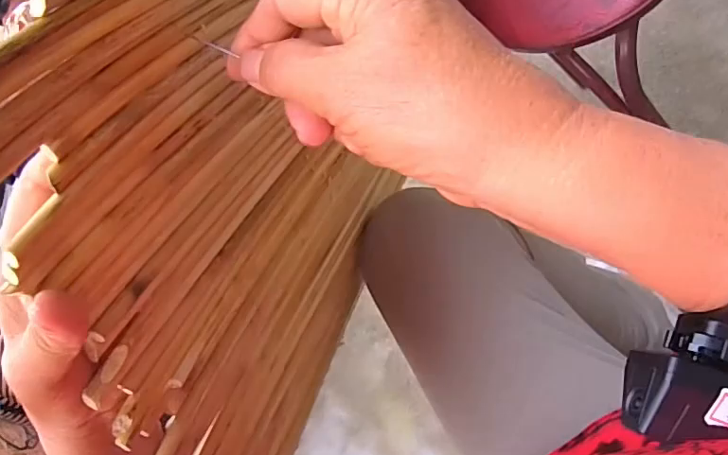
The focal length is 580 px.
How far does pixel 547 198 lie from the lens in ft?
0.53

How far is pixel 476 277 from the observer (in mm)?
481

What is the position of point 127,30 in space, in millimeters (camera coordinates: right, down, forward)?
(-85, -69, 185)

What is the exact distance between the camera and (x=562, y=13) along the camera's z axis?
42.9 cm

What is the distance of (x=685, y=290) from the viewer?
15.9 centimetres

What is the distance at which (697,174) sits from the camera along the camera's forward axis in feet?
0.48

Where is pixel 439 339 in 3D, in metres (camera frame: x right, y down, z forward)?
(0.066, 0.099, 0.506)

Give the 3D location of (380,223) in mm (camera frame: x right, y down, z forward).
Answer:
(16, -4, 549)

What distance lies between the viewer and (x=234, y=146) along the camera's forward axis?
283mm

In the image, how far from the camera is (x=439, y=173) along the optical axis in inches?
6.65

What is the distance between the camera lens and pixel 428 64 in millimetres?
158

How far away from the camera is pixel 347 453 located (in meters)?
1.13
